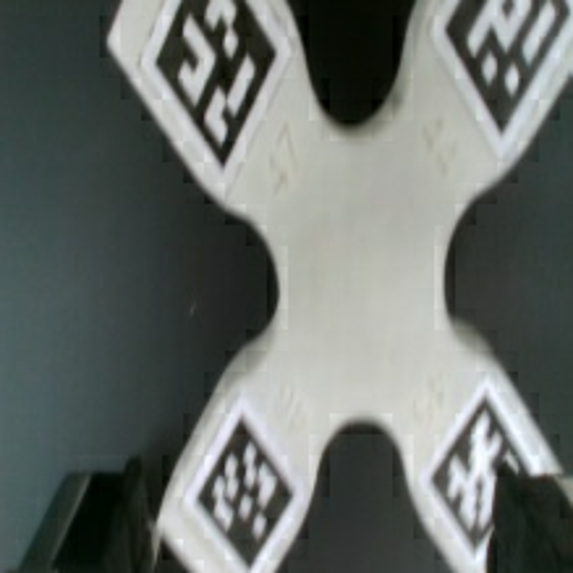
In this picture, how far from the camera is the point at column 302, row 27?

13.0 cm

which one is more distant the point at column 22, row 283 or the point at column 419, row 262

the point at column 22, row 283

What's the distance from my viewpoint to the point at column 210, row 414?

11.3 cm

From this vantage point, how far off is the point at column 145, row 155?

13.9 cm

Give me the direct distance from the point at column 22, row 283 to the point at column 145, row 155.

5.3 cm

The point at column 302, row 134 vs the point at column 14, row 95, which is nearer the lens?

the point at column 302, row 134

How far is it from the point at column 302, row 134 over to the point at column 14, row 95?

10.2 cm

